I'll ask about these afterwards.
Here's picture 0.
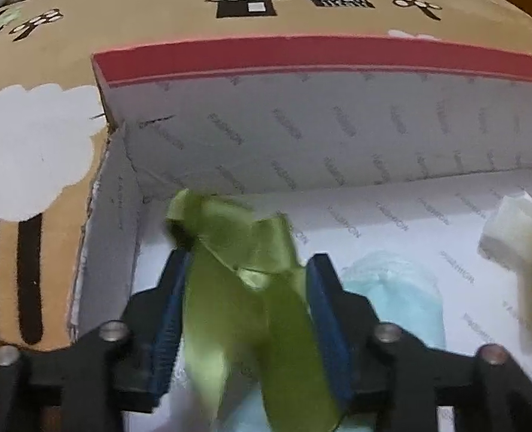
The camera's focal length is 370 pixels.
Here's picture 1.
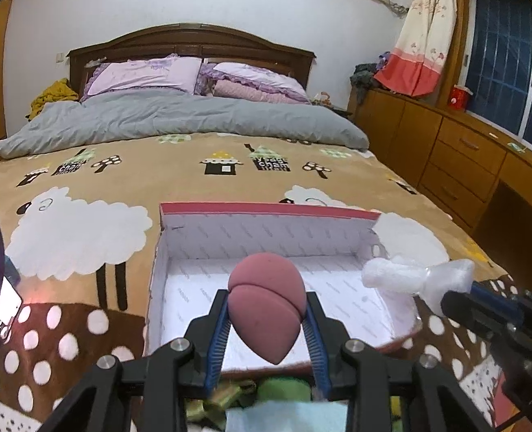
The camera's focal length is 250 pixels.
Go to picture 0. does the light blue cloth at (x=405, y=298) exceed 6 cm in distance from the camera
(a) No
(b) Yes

b

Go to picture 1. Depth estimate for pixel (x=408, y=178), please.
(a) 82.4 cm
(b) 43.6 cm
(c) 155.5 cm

c

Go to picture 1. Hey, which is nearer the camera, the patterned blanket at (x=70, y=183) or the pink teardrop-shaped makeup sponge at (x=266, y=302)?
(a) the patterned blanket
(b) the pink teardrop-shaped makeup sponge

b

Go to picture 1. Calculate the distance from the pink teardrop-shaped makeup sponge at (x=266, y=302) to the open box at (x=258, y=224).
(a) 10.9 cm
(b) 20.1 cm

b

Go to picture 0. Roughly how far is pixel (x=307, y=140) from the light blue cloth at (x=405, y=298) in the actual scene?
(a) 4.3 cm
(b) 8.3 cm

b

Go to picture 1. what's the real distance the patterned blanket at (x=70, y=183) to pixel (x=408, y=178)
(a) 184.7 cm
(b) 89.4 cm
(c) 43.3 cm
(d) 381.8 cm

a

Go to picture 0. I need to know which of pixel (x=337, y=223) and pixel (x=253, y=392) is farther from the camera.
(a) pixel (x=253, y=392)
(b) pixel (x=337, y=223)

b

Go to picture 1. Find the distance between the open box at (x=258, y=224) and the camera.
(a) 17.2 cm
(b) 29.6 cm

b

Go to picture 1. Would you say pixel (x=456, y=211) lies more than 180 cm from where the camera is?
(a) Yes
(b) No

b

